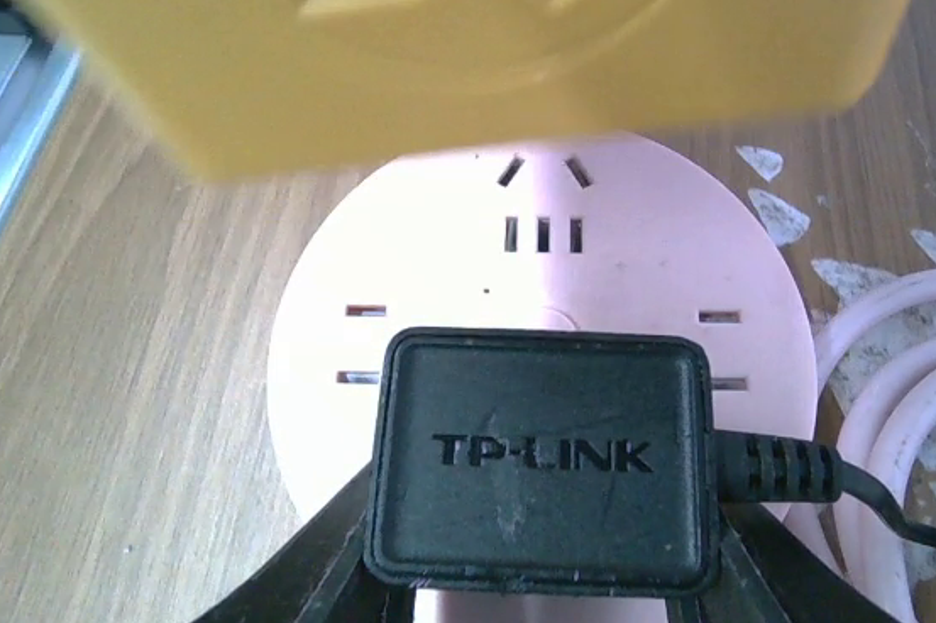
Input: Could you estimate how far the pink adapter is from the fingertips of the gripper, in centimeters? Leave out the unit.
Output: 4.9
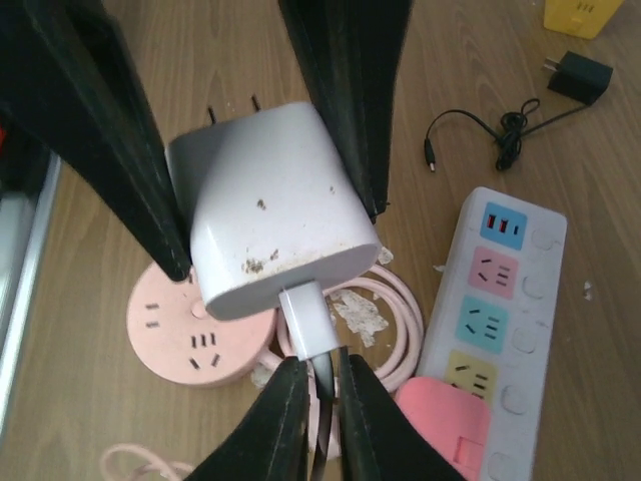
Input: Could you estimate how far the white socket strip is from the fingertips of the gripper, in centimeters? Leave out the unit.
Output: 21.0
